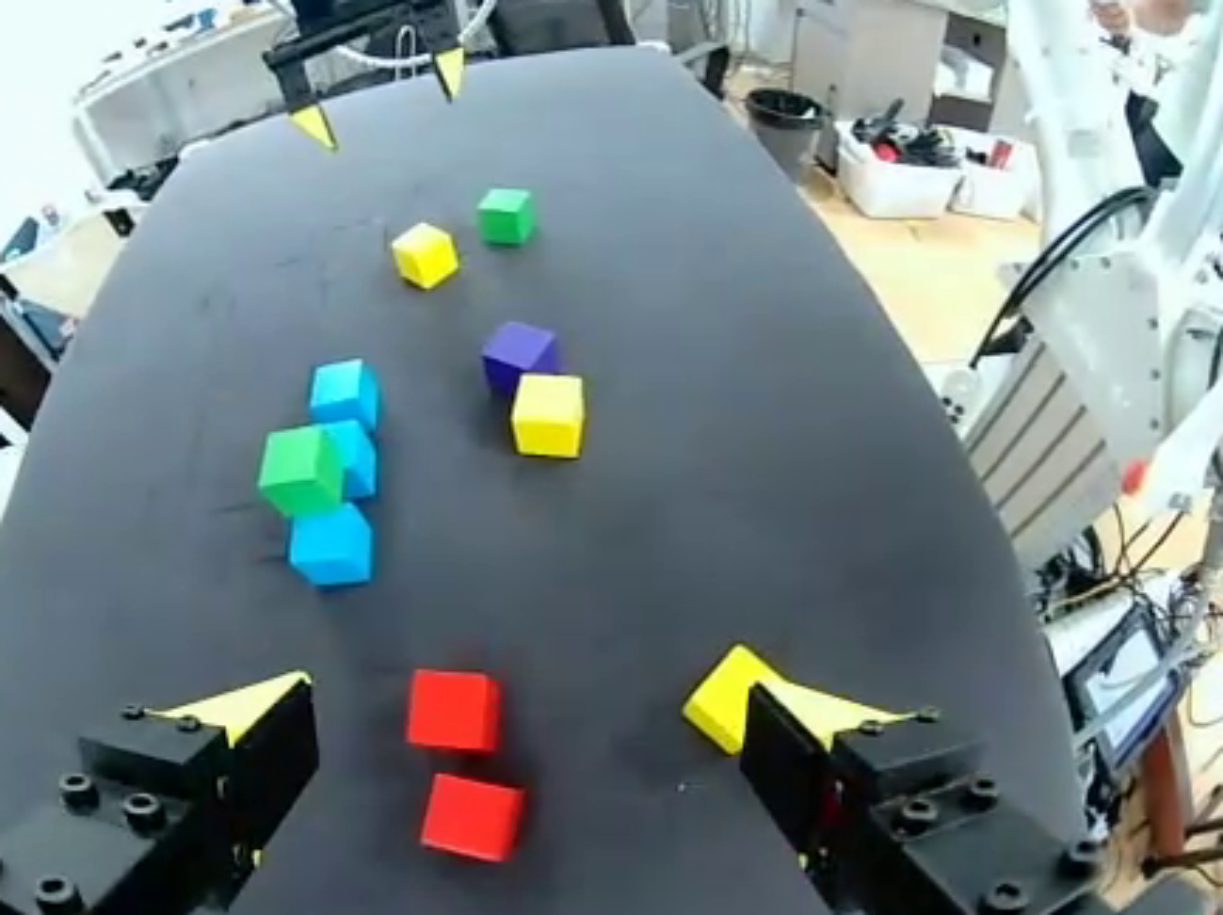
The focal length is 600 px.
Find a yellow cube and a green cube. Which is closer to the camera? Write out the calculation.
Yellow cube: pixel (546, 405), depth ≈ 29.0 cm
Green cube: pixel (303, 470), depth ≈ 25.0 cm
Compare the depths: 25.0 < 29.0
Closer to the camera: green cube
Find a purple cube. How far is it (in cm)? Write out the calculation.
Location: (521, 348)
Endpoints: (484, 360), (557, 360)
Size in pixels = 557 - 484 = 73 px
True size ≈ 3.9 cm
Depth = focal length · true size / size in pixels = 600 · 3.9 / 73 = 32.1 cm
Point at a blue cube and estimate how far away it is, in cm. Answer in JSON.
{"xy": [334, 546], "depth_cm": 26.3}
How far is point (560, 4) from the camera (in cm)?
114.8
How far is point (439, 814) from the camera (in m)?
0.193
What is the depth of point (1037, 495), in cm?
45.2
